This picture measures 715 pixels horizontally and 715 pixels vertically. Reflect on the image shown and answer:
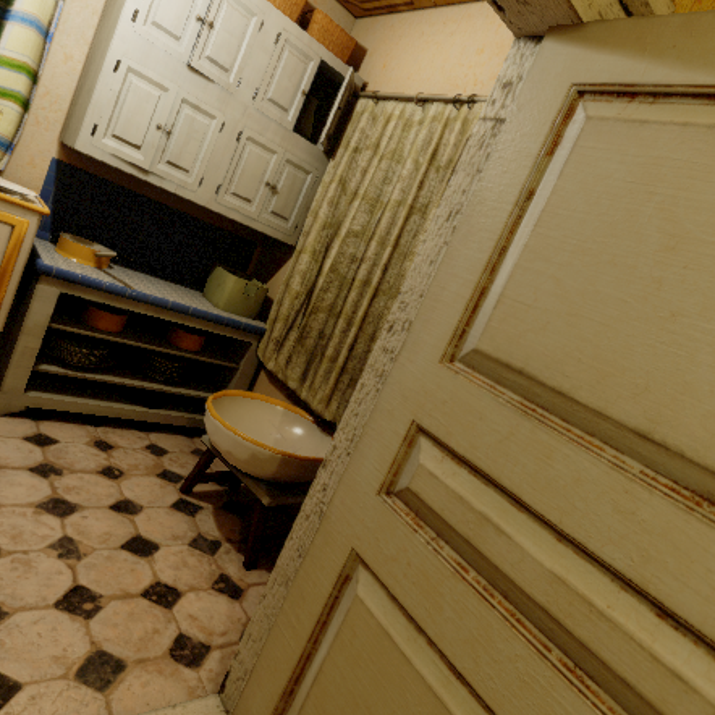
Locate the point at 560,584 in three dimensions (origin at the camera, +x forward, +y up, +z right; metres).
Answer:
(0.91, -0.41, 0.37)

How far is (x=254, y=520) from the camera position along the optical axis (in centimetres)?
234

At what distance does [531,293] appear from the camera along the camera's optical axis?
1085 mm

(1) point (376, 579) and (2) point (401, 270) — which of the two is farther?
(2) point (401, 270)

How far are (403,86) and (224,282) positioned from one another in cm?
158

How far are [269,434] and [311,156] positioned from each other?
172cm

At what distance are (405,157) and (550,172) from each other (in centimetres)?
176

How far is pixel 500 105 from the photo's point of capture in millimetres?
1304

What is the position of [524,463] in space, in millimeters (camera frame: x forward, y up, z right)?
(1015, -212, 338)

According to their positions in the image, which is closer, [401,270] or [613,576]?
[613,576]

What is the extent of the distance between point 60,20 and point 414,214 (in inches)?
80.8

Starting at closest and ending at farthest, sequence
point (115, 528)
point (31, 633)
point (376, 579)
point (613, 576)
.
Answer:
point (613, 576) < point (376, 579) < point (31, 633) < point (115, 528)

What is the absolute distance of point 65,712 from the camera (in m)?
1.46

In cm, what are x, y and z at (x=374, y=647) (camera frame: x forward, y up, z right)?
(120, -67, 4)

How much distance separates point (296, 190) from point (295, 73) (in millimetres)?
638

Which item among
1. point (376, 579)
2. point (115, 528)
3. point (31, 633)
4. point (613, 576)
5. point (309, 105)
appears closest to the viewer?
point (613, 576)

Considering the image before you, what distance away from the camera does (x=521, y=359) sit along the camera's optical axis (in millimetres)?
1069

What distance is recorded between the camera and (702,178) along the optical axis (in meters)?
0.88

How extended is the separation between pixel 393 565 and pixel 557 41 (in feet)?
4.20

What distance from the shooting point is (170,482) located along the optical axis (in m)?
2.76

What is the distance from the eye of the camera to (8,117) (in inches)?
107

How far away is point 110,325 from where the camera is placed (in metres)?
2.95
